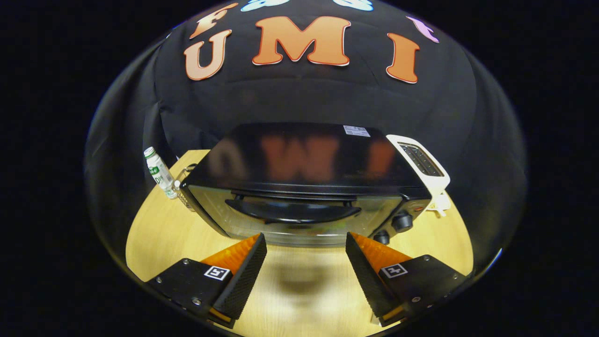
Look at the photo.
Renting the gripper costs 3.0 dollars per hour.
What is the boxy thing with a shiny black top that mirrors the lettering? It is a toaster oven.
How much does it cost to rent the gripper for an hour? 3.0 dollars
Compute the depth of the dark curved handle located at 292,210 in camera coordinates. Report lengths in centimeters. 12.9 centimetres
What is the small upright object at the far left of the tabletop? A slim white and green bottle
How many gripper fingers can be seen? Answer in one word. Two
